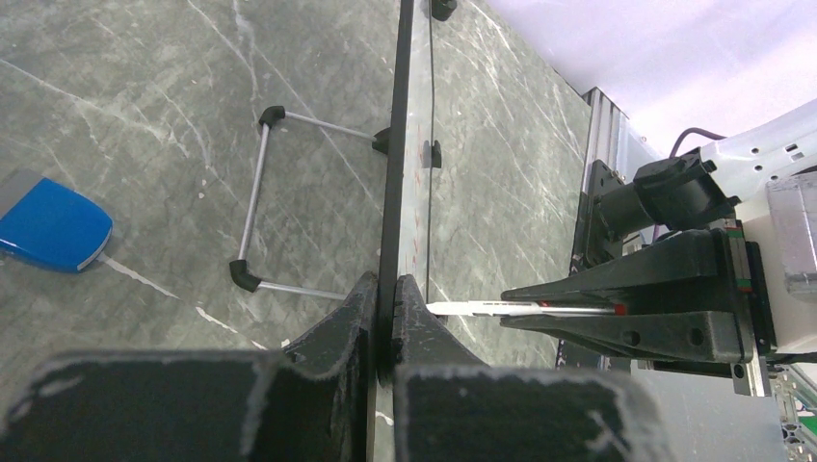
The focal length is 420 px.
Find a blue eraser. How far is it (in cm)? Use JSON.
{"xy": [55, 225], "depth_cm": 22.4}
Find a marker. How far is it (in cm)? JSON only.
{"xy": [497, 307], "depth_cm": 26.2}
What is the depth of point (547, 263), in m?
0.481
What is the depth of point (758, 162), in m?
0.402
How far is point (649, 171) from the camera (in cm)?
50.1
